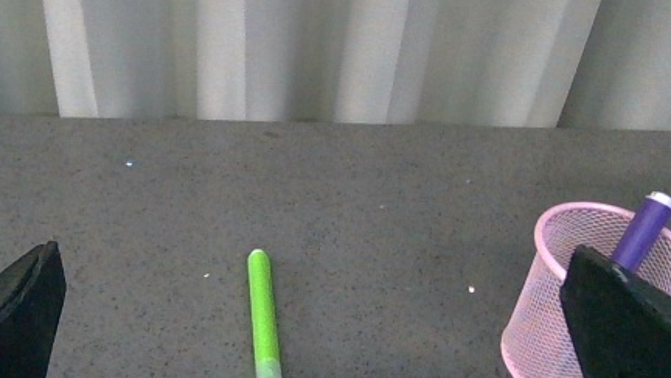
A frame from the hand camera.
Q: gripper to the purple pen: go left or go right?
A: right
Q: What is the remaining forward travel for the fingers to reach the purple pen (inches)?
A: 8.2 inches
